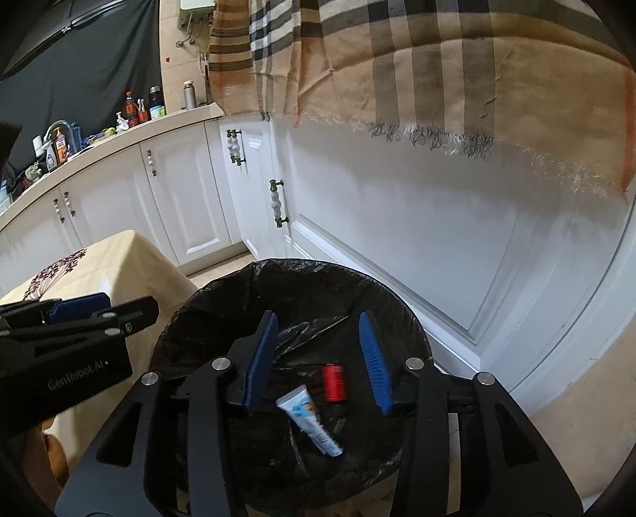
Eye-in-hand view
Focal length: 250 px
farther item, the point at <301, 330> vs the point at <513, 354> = point at <301, 330>
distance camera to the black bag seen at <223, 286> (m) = 0.29
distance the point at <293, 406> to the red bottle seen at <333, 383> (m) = 0.05
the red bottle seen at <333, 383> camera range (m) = 0.26
